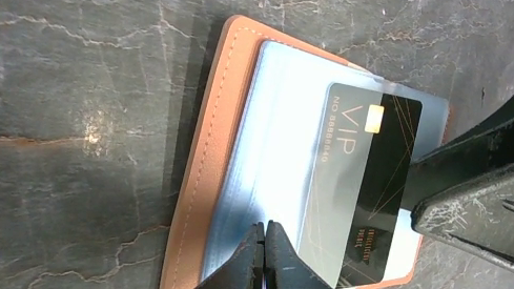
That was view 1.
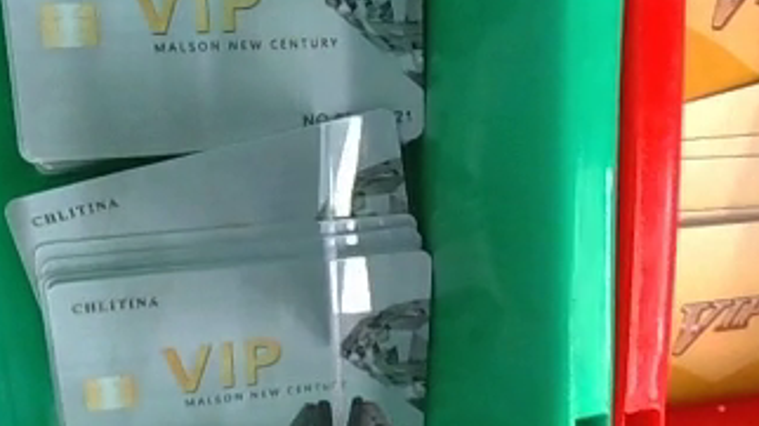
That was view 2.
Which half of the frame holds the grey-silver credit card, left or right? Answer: left
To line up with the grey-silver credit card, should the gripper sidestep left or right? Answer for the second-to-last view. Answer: right
